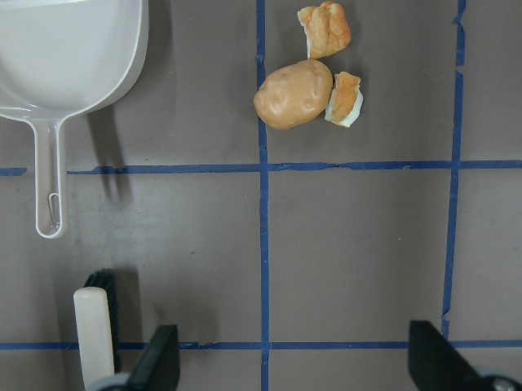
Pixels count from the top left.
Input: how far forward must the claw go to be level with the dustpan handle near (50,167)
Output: About 25.1 cm.
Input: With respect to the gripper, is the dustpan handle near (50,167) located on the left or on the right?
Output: Going by the photo, left.
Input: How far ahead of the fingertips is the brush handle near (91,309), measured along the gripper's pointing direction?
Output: It's 27.6 cm.
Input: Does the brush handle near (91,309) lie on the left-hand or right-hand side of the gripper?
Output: I'd say left.
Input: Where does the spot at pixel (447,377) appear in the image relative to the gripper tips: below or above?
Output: The spot at pixel (447,377) appears below the gripper tips in the image.
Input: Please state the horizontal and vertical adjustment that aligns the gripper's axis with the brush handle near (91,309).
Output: It's 21.4 cm to the left and 10.8 cm down in the gripper's frame.
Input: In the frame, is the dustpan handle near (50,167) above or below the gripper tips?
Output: The dustpan handle near (50,167) appears above the gripper tips in the frame.
